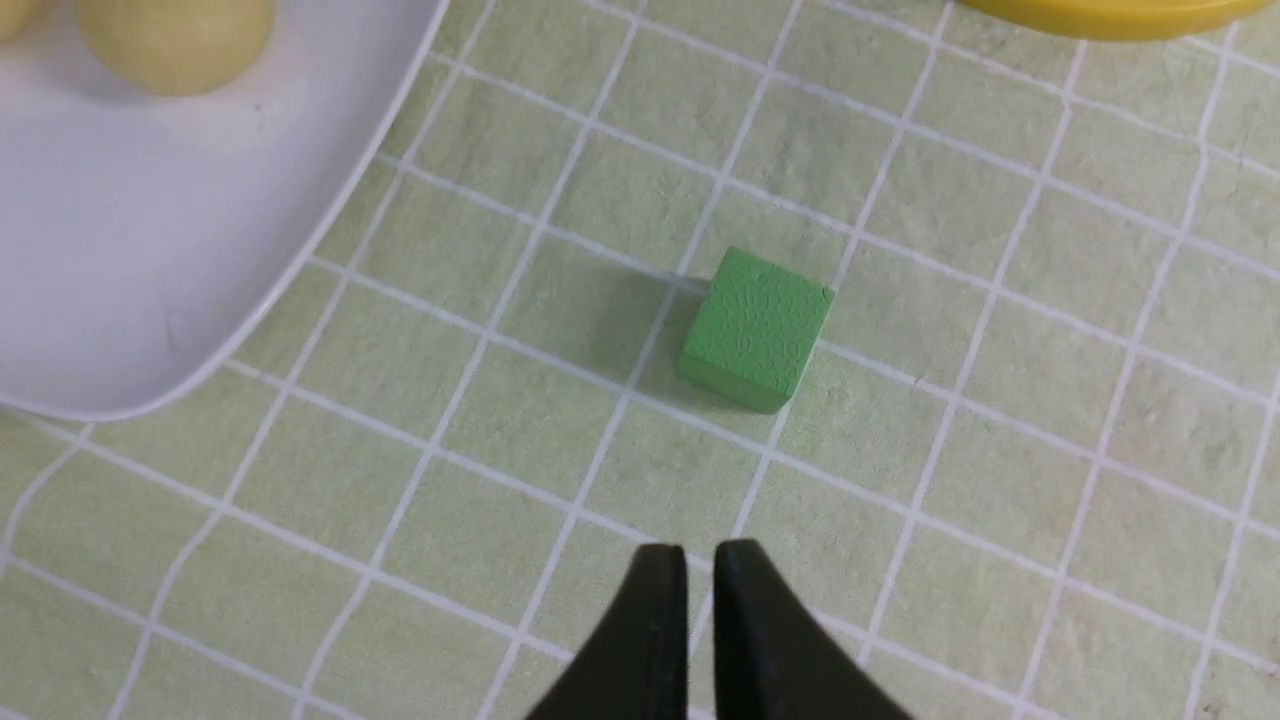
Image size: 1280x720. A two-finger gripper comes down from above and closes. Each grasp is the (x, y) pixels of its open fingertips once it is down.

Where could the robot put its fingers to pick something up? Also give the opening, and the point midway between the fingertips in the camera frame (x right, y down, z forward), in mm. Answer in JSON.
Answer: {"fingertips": [[665, 309], [830, 379]], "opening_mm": 56, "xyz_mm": [28, -10, 285]}

